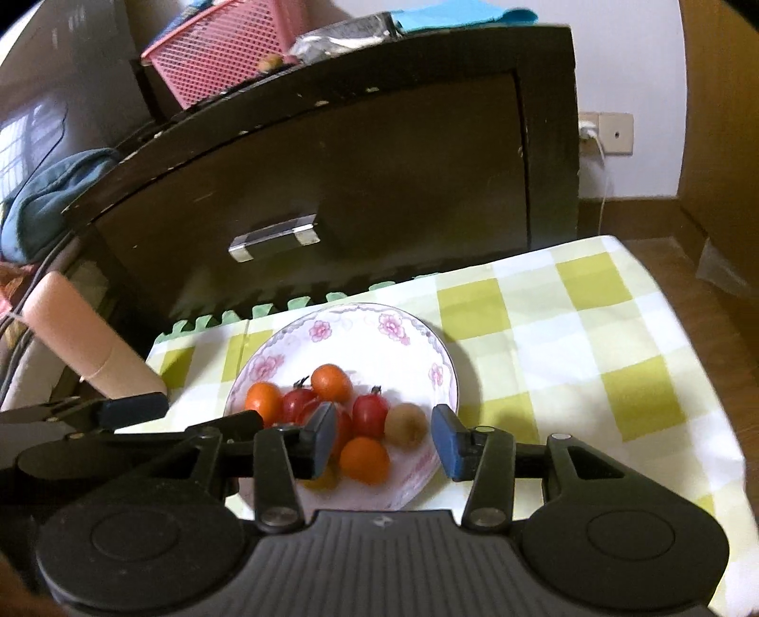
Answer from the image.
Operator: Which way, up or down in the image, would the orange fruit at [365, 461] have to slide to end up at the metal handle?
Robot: Up
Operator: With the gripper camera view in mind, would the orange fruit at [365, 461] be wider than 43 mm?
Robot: No
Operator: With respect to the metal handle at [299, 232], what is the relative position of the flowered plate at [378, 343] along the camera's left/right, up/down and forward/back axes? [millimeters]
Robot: 67 mm to the right, 93 mm down and 3 mm back
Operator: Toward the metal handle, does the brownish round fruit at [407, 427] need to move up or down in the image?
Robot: Up
